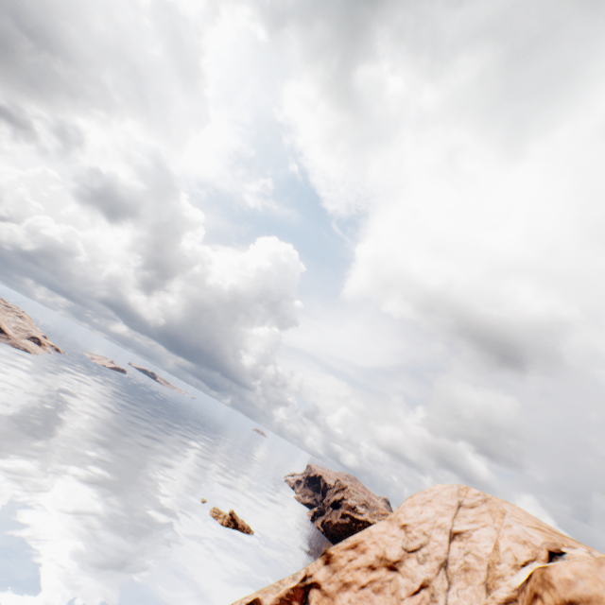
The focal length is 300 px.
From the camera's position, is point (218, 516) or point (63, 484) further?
point (218, 516)

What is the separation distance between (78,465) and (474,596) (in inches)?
2421

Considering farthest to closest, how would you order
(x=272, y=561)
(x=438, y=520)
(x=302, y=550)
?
(x=302, y=550) > (x=272, y=561) > (x=438, y=520)

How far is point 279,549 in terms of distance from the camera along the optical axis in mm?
65188

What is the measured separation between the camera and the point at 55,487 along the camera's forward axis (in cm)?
4438

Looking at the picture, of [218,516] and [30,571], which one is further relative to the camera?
[218,516]

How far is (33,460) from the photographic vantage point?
4791 centimetres

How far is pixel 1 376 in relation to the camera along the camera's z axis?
247 feet

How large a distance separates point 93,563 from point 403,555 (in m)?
36.6

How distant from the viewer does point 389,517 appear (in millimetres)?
44531

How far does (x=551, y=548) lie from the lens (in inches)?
1009

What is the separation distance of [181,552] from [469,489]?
1696 inches

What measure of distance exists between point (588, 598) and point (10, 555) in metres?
46.1

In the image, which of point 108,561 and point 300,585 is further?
point 300,585

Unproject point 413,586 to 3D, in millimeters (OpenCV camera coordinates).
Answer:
(12278, 31400, 33438)

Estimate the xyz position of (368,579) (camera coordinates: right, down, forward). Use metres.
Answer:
(8.10, 34.08, 37.28)

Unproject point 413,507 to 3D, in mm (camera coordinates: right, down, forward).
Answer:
(15755, 29029, 42906)

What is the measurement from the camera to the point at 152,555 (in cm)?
4150

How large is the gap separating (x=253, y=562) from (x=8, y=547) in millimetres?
38209

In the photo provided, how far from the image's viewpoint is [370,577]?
37.4m

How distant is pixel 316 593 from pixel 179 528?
25989 millimetres

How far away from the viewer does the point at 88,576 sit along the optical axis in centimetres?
3259

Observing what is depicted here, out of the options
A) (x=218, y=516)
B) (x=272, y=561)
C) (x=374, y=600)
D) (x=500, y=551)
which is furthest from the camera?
(x=218, y=516)
